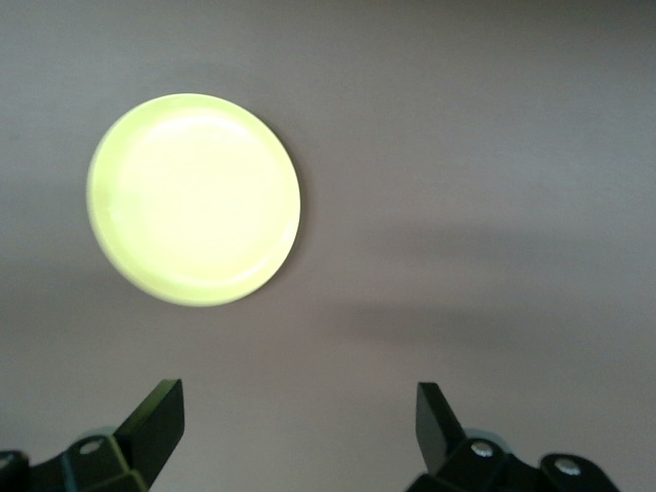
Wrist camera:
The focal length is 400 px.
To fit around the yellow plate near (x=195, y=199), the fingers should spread 7 in.
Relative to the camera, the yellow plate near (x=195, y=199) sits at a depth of 14 in.
